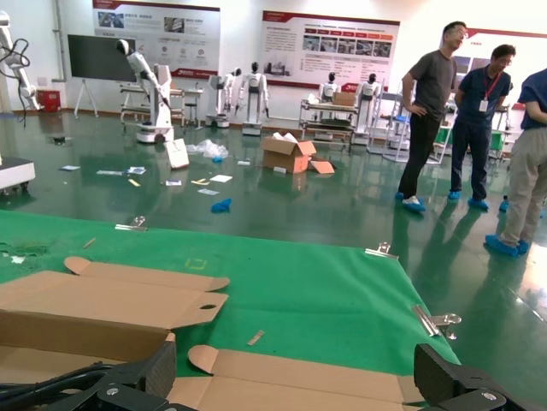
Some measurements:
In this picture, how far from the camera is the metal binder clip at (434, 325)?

53.9cm

